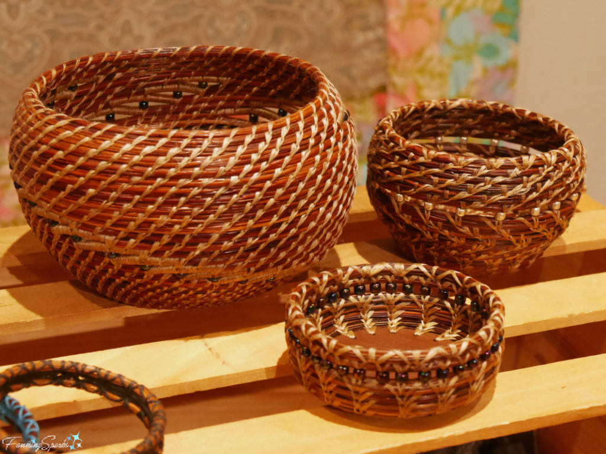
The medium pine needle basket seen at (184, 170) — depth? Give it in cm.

66.3 cm.

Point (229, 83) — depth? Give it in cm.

85.5 cm.

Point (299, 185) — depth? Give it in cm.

69.2 cm.

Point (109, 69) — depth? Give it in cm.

82.0 cm.

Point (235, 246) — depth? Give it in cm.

69.6 cm.

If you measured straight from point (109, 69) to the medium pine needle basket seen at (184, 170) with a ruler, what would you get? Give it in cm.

19.4 cm.

